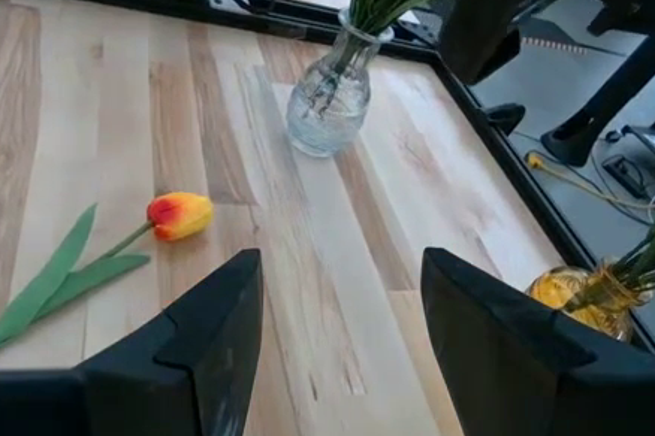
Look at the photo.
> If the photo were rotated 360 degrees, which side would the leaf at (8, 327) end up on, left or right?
Left.
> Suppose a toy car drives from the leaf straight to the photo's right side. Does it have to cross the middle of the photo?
Yes.
